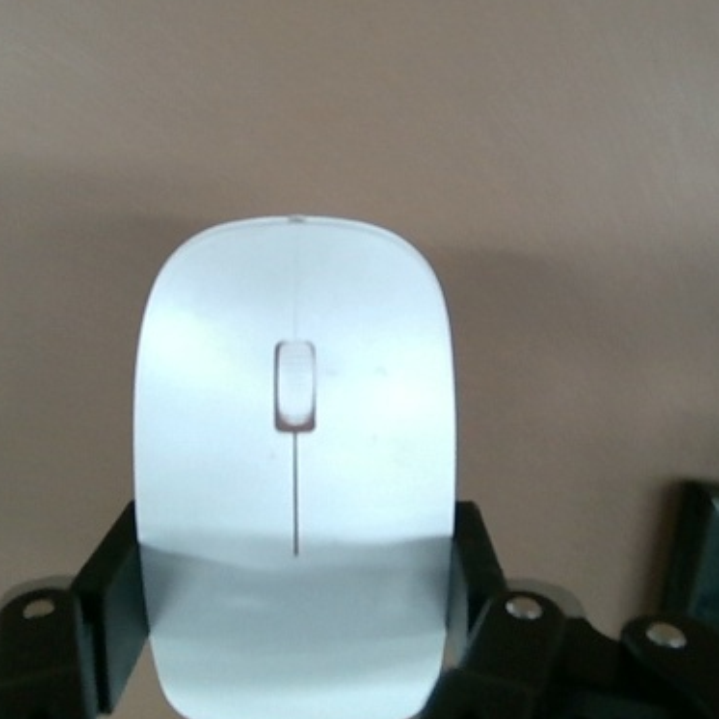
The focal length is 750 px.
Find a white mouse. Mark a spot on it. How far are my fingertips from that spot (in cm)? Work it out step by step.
Where the fingertips would meet: pixel (302, 566), depth: about 16.4 cm
White mouse: pixel (293, 396), depth: about 12.8 cm
Forward = object depth - fingertip depth = 12.8 - 16.4 = -3.6 cm
Right of the fingertips: about 0.1 cm
Down from the fingertips: about -4.3 cm
Total distance = sqrt(forward^2 + right^2 + down^2) = sqrt((-3.6)^2 + 0.1^2 + (-4.3)^2) = 5.6 cm
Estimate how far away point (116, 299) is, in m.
0.21
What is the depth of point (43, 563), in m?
0.22
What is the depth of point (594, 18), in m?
0.20
